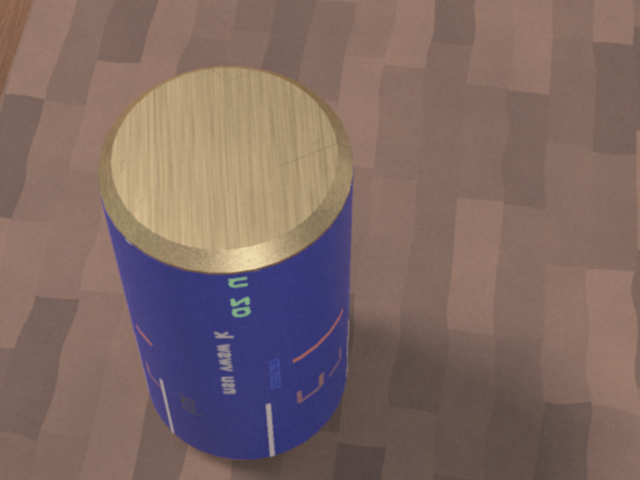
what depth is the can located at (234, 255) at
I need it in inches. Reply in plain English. It's about 12.7 inches away.
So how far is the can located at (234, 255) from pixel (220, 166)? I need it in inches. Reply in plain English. Approximately 1.0 inches.
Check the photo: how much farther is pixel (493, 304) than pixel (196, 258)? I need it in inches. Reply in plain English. Depth difference is 5.2 inches.
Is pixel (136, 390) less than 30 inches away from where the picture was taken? Yes
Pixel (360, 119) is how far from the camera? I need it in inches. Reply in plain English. Close to 19.6 inches.
